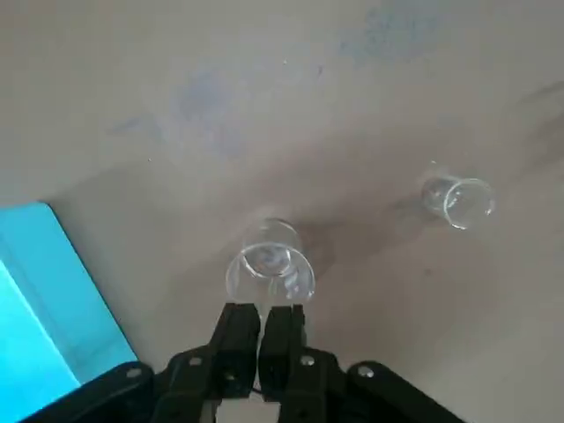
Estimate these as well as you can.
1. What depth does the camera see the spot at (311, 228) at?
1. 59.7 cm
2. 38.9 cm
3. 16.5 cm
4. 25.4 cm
2. 38.9 cm
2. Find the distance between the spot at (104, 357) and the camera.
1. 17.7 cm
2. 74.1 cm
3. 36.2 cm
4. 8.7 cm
3. 36.2 cm
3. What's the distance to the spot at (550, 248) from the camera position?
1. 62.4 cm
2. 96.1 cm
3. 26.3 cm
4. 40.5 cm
4. 40.5 cm
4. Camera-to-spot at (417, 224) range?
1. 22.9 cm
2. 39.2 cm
2. 39.2 cm
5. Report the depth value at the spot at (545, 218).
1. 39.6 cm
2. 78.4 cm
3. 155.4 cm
1. 39.6 cm
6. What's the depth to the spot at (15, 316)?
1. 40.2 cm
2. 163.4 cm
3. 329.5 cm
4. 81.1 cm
1. 40.2 cm
